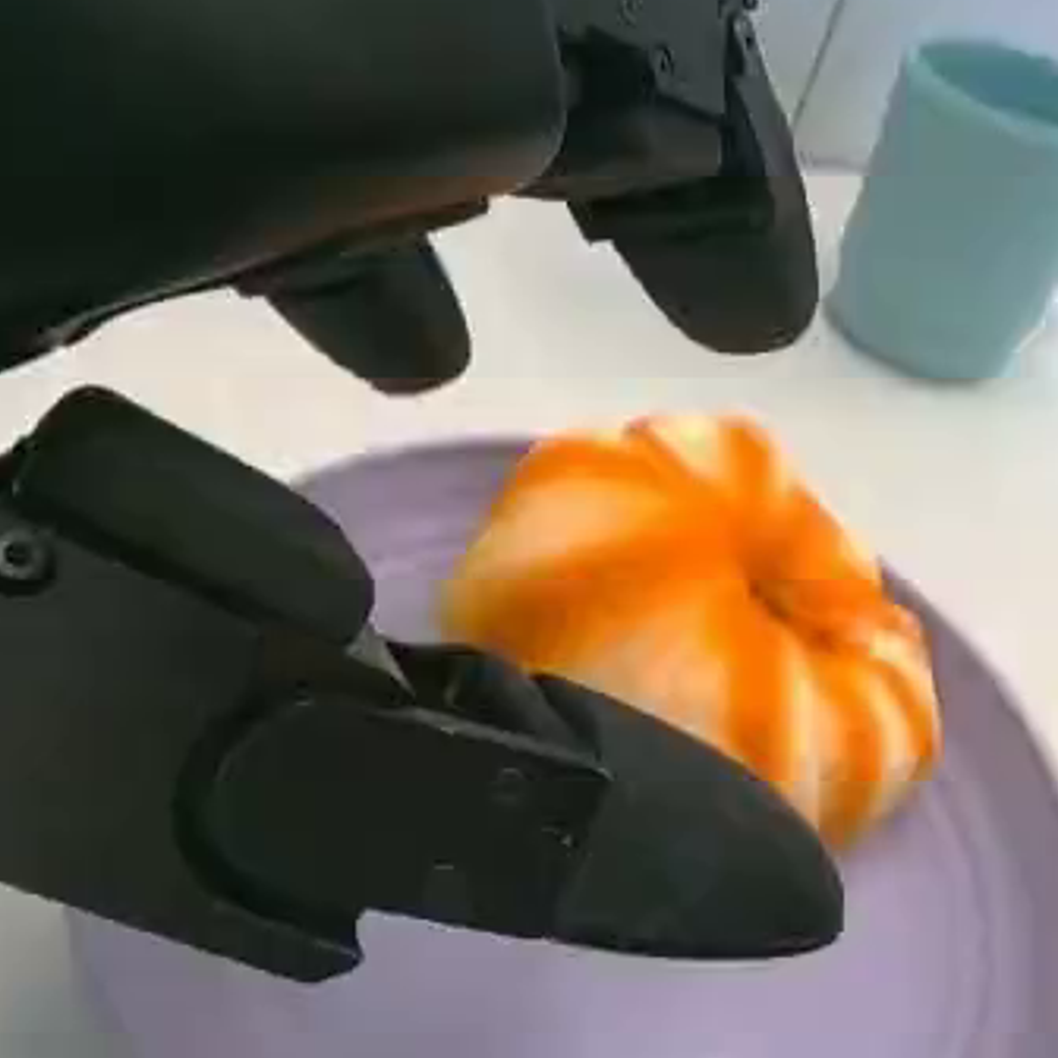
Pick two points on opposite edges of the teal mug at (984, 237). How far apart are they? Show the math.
Physical size ≈ 11.1 cm
Opposite edges: (936, 379), (1047, 57)
Apparent size = √((1047 − 936)² + (379 − 57)²) = 341 px
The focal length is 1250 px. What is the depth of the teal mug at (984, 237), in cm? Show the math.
Distance from the camera = focal length × physical size ÷ apparent size = 1250 × 11.1 ÷ 341 = 40.7 cm
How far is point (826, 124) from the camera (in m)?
0.507
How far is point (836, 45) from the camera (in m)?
0.481
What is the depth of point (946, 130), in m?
0.366
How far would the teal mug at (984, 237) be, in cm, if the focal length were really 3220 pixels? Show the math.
Distance from the camera = focal length × physical size ÷ apparent size = 3220 × 11.1 ÷ 341 = 104.8 cm
